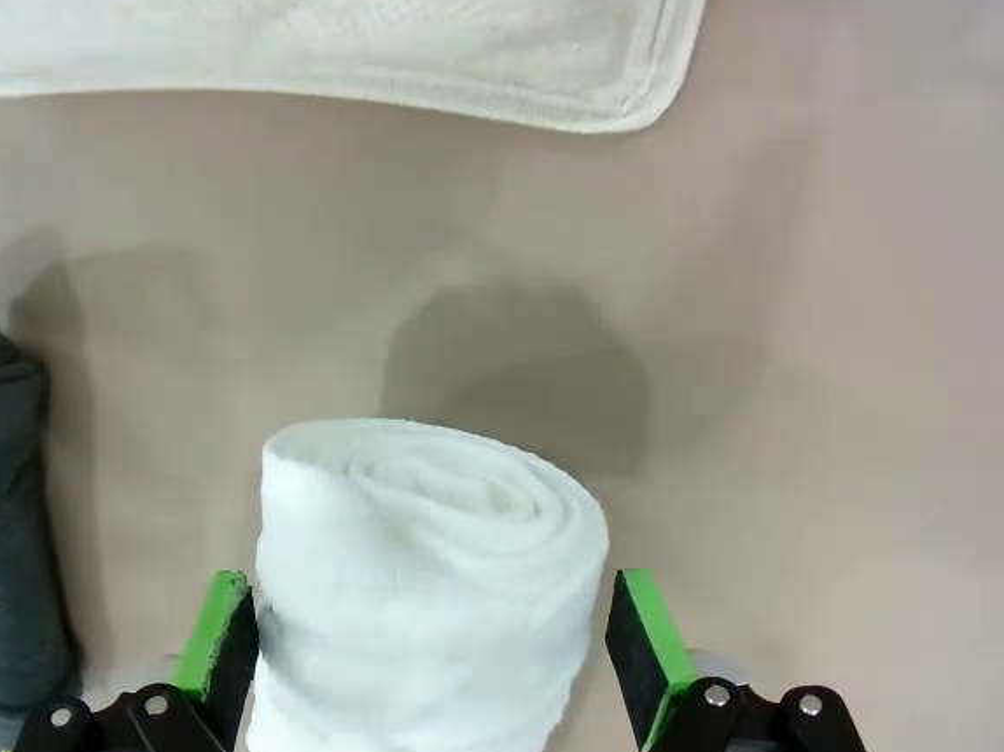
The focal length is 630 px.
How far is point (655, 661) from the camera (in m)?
0.105
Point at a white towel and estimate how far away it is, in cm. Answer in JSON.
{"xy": [431, 555], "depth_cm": 11.2}
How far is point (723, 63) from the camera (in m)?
0.129
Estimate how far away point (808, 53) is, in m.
0.122
